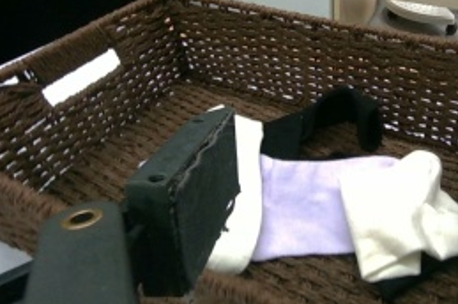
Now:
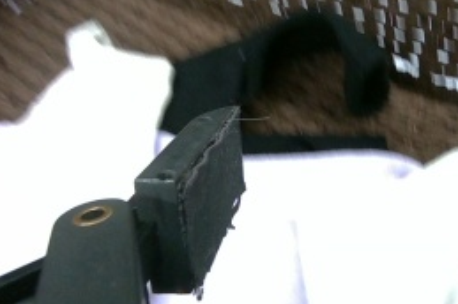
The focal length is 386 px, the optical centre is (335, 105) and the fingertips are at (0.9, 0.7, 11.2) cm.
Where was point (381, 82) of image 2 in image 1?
[377, 126]
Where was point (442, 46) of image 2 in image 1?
[409, 113]
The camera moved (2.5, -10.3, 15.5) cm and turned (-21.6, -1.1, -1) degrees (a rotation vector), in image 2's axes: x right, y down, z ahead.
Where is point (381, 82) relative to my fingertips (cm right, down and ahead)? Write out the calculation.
Same point in image 1: (377, 126)
Lens distortion: small
Without the rotation = (377, 126) rotated by (21.6, 1.1, 1) degrees = (388, -23)
Shift in y = -23 - 82 = -105 px
Pixels from centre = -23 - 105 = -128 px
Depth = (focal length × move down - pixels from centre × move ahead) / shift = (386 × (-10.3) - (-128) × 15.5) / (-105) = (-3975.8 - (-1984)) / (-105) = -1991.8 / (-105) = 19.0 cm
Right of the camera = (x - centre x) × depth / focal length = (381 - 335) × 19.0 / 386 = 2.3 cm
Down from the camera = (y - centre y) × depth / focal length = (82 - 105) × 19.0 / 386 = -1.1 cm
From the fingertips = (right, down, depth) - fingertips = (2.3, -1.1, 19.0) - (0.9, 0.7, 11.2) = (1.4, -1.8, 7.8) cm
Would closing now pinch that exact spot? no
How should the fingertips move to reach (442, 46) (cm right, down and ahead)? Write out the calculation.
Same point in image 1: (409, 113)
Lens distortion: small
Without the rotation = (409, 113) rotated by (21.6, 1.1, 1) degrees = (423, -37)
Shift in y = -37 - 46 = -83 px
Pixels from centre = -37 - 105 = -142 px
Depth = (focal length × move down - pixels from centre × move ahead) / shift = (386 × (-10.3) - (-142) × 15.5) / (-83) = (-3975.8 - (-2201)) / (-83) = -1774.8 / (-83) = 21.4 cm
Right of the camera = (x - centre x) × depth / focal length = (442 - 335) × 21.4 / 386 = 5.9 cm
Down from the camera = (y - centre y) × depth / focal length = (46 - 105) × 21.4 / 386 = -3.3 cm
From the fingertips = (right, down, depth) - fingertips = (5.9, -3.3, 21.4) - (0.9, 0.7, 11.2) = (5.0, -4.0, 10.2) cm
Would closing now pinch that exact spot? no
